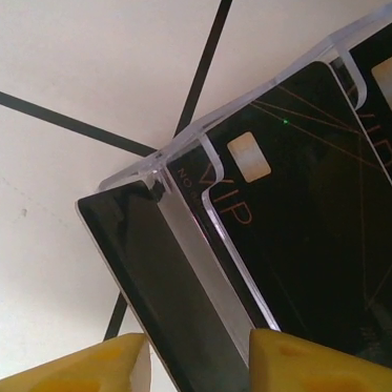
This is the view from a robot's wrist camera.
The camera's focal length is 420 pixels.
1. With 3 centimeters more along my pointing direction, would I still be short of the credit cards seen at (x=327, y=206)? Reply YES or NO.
NO.
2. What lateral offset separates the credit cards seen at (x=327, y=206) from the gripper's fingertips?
2.8 centimeters right.
